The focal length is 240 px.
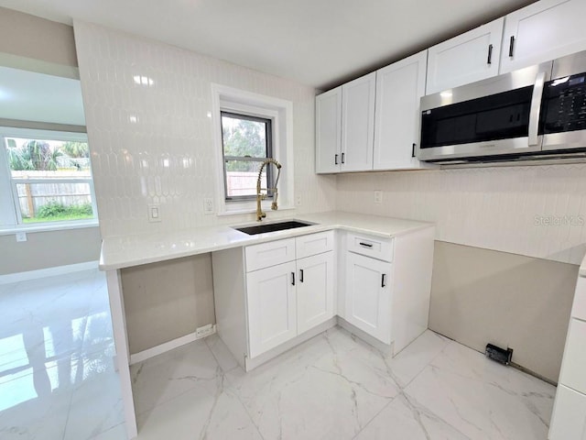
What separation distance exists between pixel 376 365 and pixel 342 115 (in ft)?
6.81

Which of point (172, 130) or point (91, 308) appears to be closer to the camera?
point (172, 130)

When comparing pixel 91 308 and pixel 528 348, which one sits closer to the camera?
pixel 528 348

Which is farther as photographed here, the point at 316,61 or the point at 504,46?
the point at 316,61

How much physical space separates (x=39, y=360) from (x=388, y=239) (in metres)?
2.69

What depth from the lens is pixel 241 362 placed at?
1.73 m

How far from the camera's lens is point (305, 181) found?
257cm

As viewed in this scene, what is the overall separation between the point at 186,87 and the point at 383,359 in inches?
96.7

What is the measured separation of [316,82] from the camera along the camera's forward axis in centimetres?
240

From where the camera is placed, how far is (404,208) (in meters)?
2.21

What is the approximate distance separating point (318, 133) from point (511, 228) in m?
1.79

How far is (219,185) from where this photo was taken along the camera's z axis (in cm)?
199

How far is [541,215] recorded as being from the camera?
150 centimetres

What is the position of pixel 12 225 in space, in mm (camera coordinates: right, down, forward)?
(-3920, 70, 3410)

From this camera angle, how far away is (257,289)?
161cm

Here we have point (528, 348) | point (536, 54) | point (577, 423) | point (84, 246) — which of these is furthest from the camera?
point (84, 246)

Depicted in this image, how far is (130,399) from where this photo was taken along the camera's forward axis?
4.00 feet

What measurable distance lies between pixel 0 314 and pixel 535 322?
15.1ft

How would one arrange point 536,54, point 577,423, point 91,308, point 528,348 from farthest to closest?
point 91,308 → point 528,348 → point 536,54 → point 577,423

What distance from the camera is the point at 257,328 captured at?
164cm

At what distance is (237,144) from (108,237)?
1297 millimetres

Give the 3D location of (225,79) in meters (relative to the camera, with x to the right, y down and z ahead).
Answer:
(-0.54, -1.12, 1.95)

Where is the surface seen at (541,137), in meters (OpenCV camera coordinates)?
(1.22, -0.40, 1.20)
